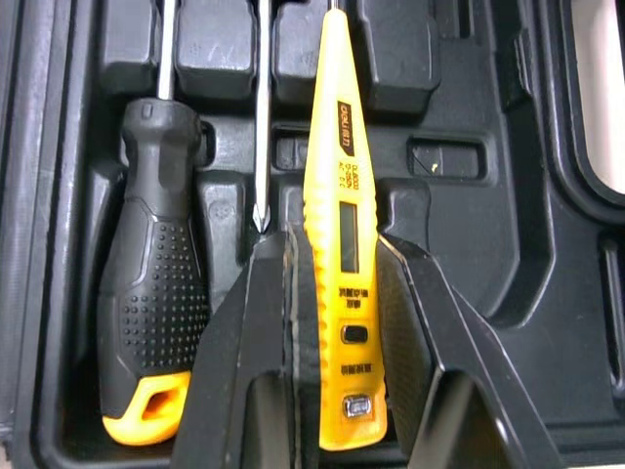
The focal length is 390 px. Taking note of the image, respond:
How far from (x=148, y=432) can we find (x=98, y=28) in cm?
10.2

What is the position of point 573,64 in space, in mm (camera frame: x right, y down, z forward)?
(81, -52, 116)

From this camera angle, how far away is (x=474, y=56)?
0.412 feet

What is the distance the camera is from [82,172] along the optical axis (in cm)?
9.3

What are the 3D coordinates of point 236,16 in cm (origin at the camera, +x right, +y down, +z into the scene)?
(-2.2, -6.1, 10.6)

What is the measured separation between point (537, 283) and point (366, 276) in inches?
2.25

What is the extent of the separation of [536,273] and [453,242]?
0.084 feet

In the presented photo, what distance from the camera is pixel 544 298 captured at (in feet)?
0.35

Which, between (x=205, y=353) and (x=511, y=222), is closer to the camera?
(x=205, y=353)

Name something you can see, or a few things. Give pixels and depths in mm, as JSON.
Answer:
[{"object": "yellow tester pen", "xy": [344, 244], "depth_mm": 88}]

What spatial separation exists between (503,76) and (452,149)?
3.1 cm

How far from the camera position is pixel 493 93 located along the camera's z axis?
12.3 cm

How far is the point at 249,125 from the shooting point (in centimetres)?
11.0

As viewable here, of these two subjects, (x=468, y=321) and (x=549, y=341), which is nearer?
(x=468, y=321)

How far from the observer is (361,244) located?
90mm

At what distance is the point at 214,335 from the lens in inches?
2.47

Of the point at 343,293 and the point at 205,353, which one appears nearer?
the point at 205,353

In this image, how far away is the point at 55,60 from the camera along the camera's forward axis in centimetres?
9.6
